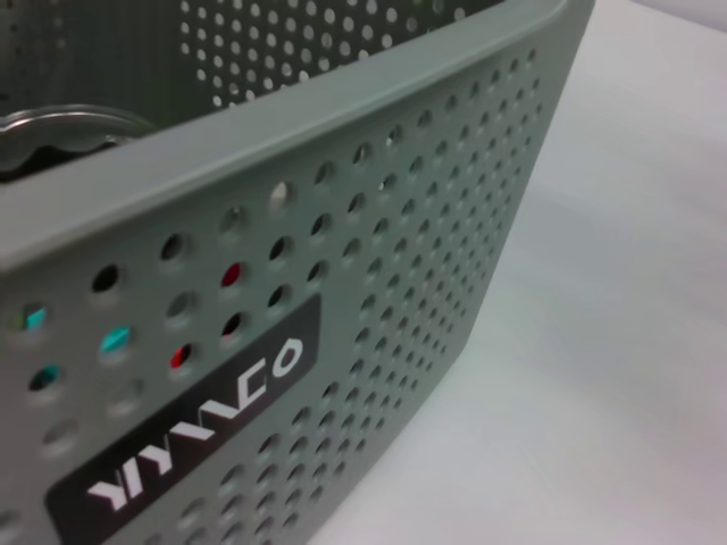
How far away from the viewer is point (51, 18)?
31.9 cm

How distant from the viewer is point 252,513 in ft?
0.500

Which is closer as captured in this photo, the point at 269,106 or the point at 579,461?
the point at 269,106

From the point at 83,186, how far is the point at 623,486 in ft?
0.748

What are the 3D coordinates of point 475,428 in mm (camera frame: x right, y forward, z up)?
(44, 257, -56)

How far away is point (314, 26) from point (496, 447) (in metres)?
0.189

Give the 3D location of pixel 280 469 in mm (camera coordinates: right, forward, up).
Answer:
(-17, 154, -43)

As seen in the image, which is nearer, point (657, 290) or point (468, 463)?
point (468, 463)

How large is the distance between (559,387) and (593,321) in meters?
0.049

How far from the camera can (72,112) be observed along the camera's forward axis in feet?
0.975

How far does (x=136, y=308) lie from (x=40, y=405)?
0.054ft

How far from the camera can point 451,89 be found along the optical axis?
0.444 feet

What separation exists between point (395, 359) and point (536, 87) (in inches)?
3.19

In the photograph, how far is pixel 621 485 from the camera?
24.6 centimetres

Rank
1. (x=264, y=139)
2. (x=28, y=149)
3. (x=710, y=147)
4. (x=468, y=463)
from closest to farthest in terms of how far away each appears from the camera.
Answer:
(x=264, y=139)
(x=468, y=463)
(x=28, y=149)
(x=710, y=147)

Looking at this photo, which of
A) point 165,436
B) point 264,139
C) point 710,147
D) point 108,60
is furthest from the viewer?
point 710,147

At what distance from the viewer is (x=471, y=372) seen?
27.9 cm

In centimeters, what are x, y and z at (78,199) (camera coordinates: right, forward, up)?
(-2.8, 7.2, 0.8)

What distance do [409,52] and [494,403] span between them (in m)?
0.183

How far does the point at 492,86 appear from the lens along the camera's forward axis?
0.511 feet

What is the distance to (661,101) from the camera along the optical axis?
520 mm

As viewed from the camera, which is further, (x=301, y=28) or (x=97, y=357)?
(x=301, y=28)

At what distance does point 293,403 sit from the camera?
0.470 feet
